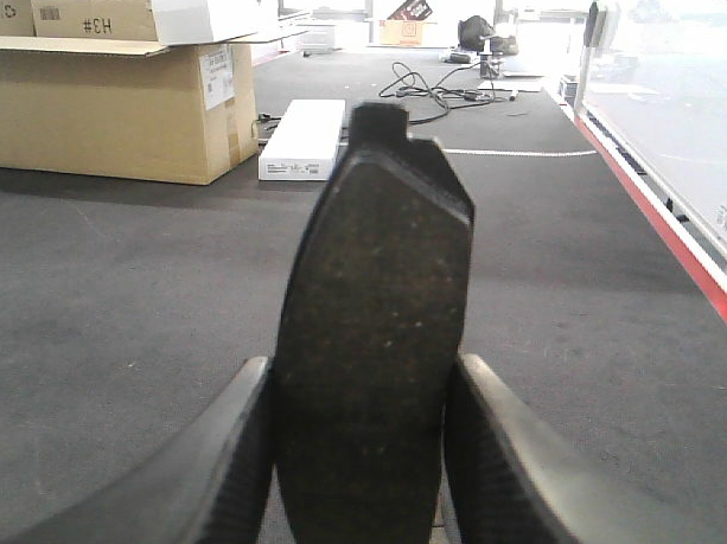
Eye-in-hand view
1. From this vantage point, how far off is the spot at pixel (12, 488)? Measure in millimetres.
439 mm
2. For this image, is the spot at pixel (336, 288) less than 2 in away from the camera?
nope
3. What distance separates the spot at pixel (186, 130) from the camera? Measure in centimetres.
102.4 cm
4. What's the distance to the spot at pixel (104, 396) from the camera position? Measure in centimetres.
53.3 cm
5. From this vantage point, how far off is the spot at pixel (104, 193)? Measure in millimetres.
1027 mm
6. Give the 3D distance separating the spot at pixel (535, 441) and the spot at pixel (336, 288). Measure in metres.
0.044 m
